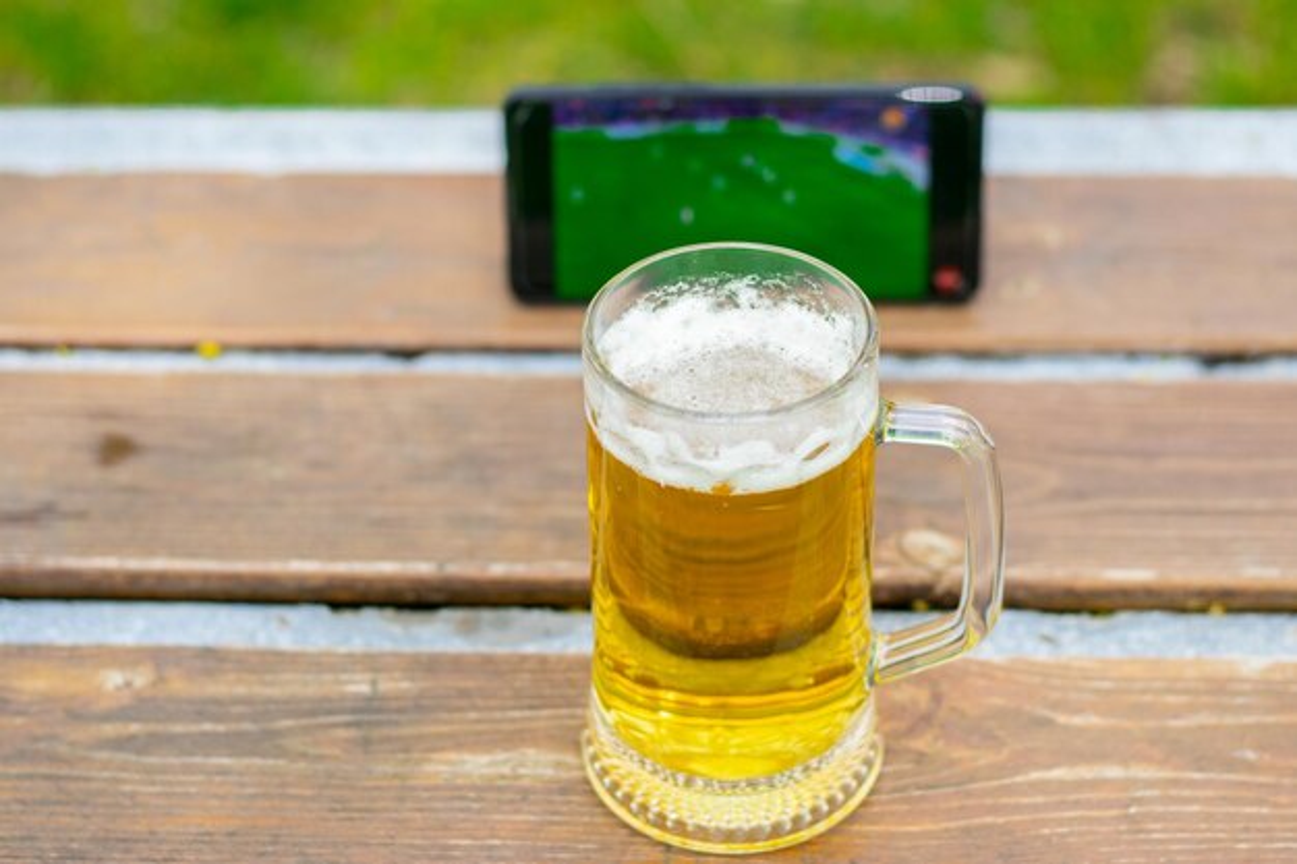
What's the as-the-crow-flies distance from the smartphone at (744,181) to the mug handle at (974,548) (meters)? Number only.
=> 0.248
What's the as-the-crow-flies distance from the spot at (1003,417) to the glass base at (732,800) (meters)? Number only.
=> 0.206
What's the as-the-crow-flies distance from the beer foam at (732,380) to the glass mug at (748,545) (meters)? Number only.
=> 0.049
